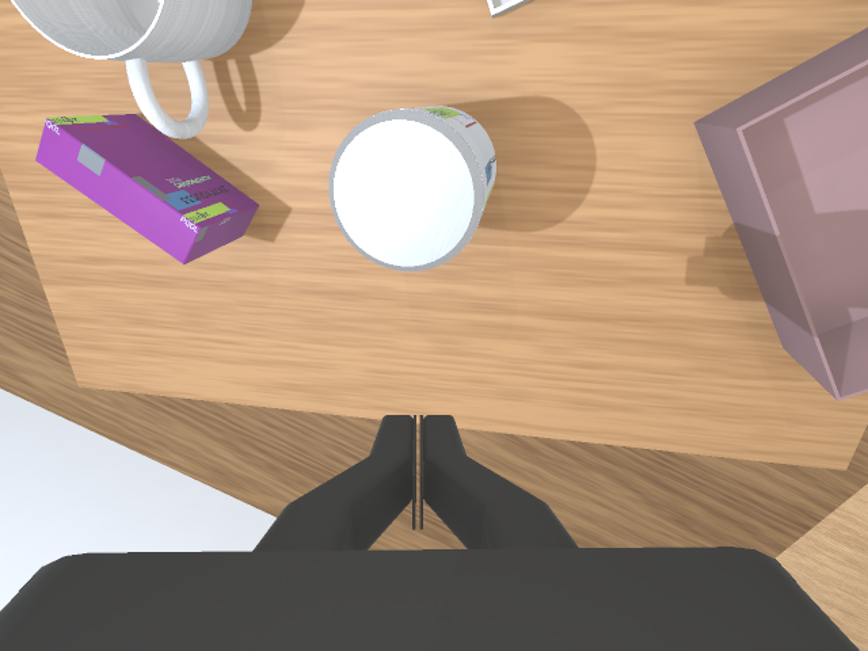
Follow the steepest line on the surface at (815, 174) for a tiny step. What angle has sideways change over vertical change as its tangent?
Roughly 90 degrees
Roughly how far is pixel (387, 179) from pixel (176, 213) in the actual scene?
Roughly 15 centimetres
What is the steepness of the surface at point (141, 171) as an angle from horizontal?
Roughly 90 degrees
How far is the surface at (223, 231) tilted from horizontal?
Roughly 90 degrees
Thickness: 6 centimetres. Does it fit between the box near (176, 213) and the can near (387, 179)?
Yes
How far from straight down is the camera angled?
Roughly 27 degrees
